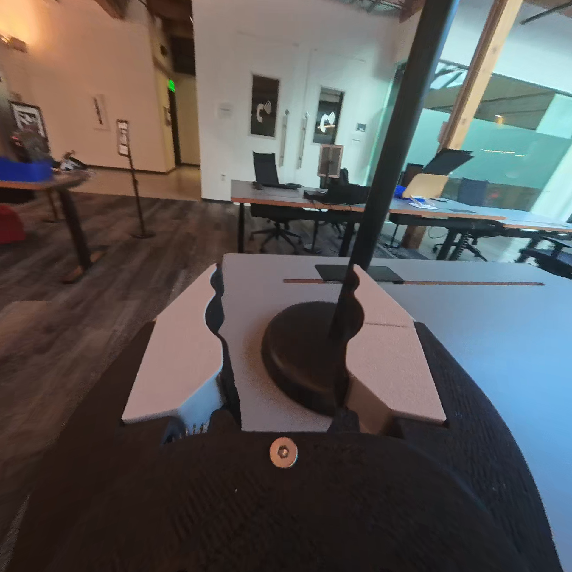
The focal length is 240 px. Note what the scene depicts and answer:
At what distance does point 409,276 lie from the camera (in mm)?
749

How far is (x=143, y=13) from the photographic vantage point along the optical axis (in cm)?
466.4

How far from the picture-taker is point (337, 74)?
152.33 inches

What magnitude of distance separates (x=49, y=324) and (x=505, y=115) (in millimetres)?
6705

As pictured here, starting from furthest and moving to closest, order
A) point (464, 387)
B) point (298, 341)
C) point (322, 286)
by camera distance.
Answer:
1. point (322, 286)
2. point (298, 341)
3. point (464, 387)

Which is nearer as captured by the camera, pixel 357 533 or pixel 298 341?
pixel 357 533

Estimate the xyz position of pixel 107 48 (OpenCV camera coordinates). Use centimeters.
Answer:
(-356.7, -475.9, 480.1)

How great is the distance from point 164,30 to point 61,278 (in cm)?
607.2

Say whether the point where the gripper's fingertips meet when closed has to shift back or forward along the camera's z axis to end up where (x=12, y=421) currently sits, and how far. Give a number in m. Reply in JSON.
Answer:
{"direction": "forward", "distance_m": 0.837}

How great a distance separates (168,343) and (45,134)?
385.3 cm

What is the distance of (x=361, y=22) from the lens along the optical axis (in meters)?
3.590

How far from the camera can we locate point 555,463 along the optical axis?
0.307 m

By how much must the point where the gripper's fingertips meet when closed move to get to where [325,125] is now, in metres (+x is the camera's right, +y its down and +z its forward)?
(0.686, -2.800, 4.048)

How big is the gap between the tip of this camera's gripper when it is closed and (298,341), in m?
0.268

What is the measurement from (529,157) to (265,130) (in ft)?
16.706

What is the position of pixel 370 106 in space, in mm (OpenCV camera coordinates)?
(1469, -3134, 4190)

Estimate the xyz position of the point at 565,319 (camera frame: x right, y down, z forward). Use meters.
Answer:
(0.735, 0.087, 0.631)

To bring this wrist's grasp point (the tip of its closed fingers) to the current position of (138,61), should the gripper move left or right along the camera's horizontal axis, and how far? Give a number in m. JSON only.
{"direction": "left", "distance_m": 3.063}

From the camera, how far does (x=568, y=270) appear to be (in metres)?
2.143

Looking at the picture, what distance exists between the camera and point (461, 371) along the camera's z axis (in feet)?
0.235

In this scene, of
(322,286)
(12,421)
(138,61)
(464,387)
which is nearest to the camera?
(464,387)

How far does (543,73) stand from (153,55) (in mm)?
7118

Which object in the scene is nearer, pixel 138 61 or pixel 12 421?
pixel 12 421

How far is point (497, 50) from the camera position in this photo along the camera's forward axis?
7.986 feet

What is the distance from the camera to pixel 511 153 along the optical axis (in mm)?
4537

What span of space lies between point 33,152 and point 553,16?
21.557 ft

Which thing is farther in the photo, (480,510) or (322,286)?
(322,286)
